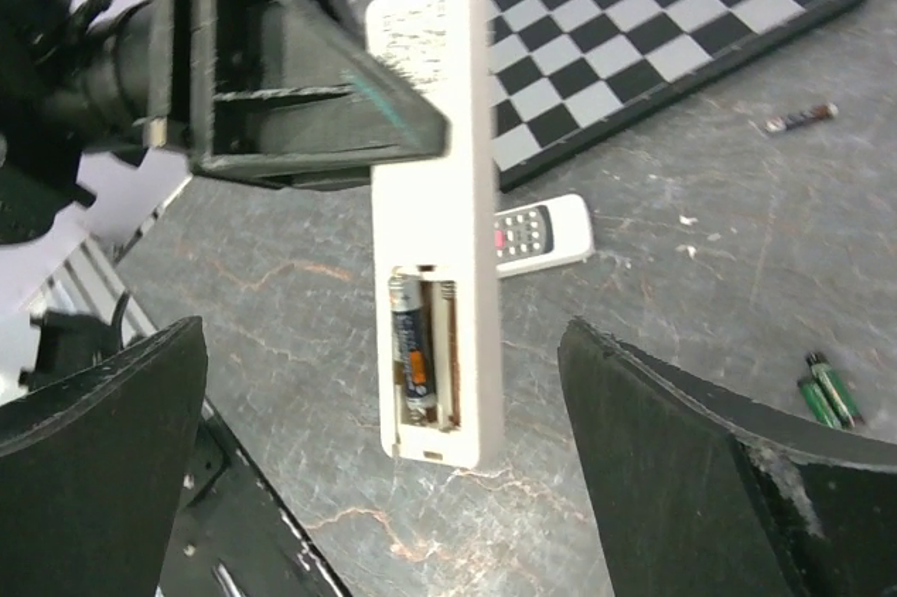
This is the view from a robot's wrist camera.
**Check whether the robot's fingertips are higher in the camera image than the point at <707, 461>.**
yes

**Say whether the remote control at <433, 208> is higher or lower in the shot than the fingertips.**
higher

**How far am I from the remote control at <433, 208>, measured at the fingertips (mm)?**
51

